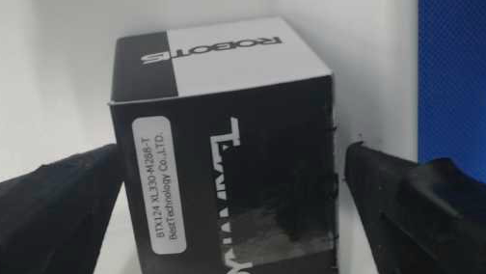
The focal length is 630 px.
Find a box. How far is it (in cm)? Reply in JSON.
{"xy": [228, 171], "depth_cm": 13.5}
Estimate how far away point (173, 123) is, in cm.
12.9
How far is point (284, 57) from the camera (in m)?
0.143
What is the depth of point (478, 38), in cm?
19.2
